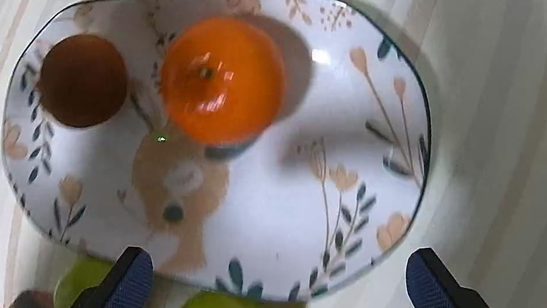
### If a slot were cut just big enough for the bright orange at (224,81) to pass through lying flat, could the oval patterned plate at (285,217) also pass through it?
No

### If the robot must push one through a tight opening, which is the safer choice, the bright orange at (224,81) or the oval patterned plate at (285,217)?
The bright orange

